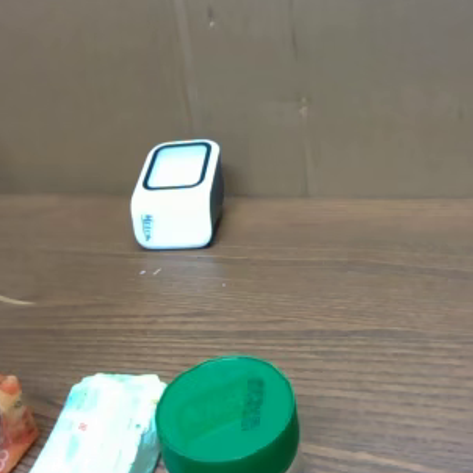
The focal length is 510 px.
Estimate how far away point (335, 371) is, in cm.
36.2
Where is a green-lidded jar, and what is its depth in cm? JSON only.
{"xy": [227, 420], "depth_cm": 22.7}
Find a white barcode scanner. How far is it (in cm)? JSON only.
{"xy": [176, 207], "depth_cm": 54.3}
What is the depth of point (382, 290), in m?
0.446
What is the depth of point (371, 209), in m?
0.596
